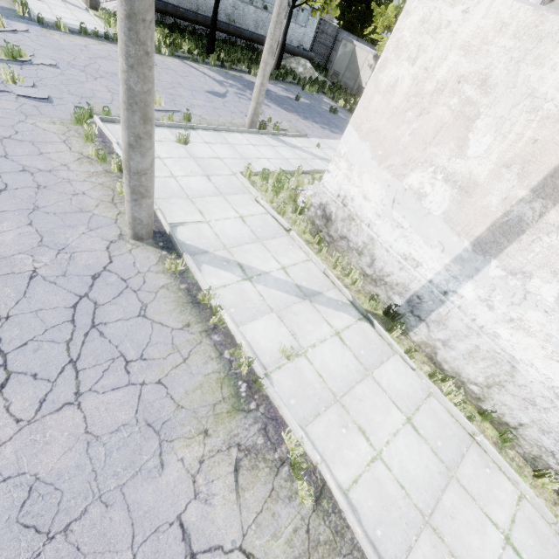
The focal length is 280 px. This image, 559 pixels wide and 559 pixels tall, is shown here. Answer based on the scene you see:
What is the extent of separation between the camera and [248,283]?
19.9 ft

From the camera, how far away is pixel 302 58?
2466 centimetres

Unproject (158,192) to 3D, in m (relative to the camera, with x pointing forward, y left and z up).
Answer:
(7.13, 3.09, 2.22)

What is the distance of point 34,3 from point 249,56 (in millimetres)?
13850

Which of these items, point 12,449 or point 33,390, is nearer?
point 12,449

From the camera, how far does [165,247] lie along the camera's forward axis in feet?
19.6

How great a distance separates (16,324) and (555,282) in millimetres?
8178

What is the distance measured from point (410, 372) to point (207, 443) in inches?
166

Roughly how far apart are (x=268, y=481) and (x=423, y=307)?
457cm

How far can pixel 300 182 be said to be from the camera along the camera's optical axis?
962cm

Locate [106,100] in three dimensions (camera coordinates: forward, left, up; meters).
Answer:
(9.50, 5.86, 6.07)

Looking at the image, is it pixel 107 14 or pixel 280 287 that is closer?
pixel 280 287

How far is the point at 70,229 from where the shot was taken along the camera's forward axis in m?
5.46

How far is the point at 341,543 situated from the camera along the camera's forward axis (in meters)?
3.60

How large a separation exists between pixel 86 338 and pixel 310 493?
3.94 m

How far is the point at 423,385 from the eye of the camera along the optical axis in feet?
18.7

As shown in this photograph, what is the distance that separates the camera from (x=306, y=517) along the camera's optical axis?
3.65 metres

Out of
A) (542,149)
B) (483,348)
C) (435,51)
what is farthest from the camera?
(483,348)

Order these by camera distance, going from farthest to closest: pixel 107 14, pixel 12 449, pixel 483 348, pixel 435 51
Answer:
pixel 107 14 → pixel 483 348 → pixel 435 51 → pixel 12 449

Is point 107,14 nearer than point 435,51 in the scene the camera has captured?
No

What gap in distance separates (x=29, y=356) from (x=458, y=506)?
6724 millimetres

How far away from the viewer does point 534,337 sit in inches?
188

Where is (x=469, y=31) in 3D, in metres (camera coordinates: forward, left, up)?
(4.42, -3.00, 3.91)
